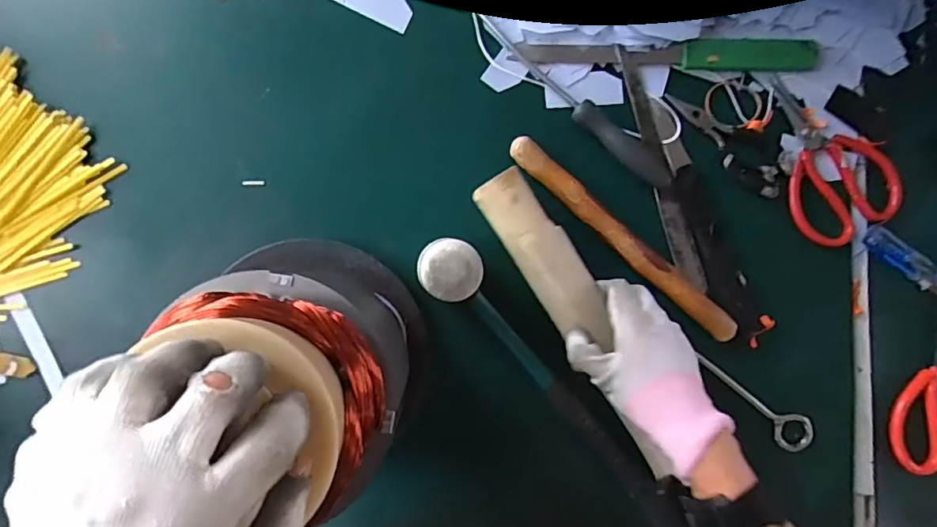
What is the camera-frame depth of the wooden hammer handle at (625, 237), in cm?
45.2
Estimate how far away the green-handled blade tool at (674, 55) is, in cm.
45.8
